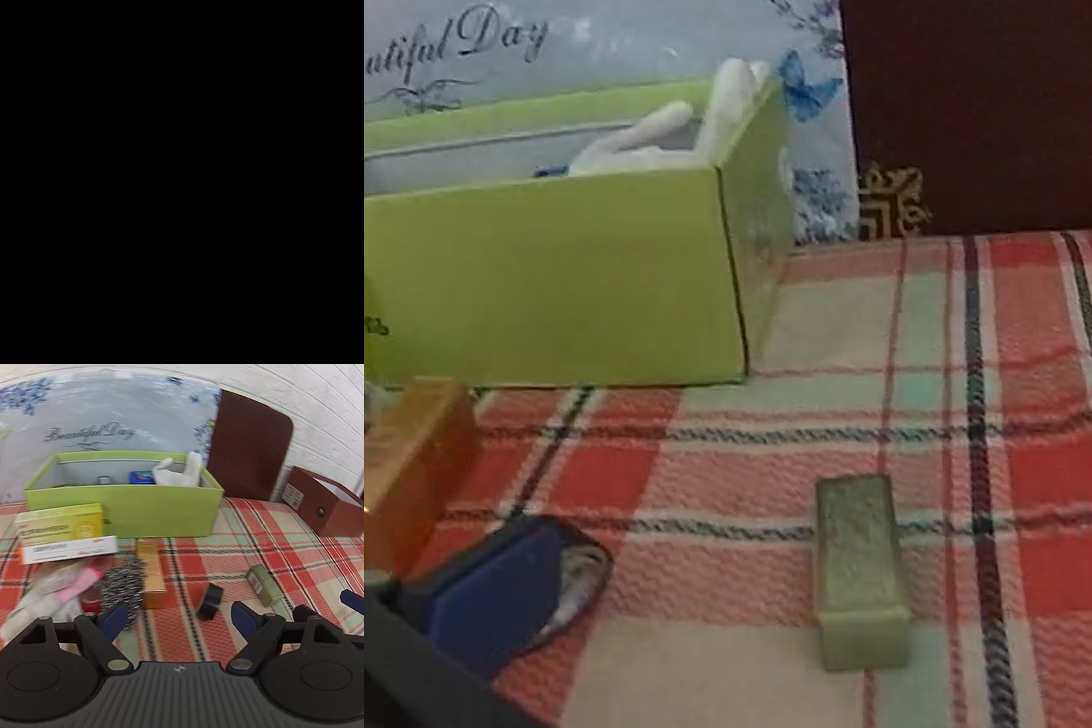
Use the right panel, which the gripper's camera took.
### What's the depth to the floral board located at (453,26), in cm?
46.0 cm

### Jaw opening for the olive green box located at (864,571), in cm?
2.4 cm

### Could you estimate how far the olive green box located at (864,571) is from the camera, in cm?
23.3 cm

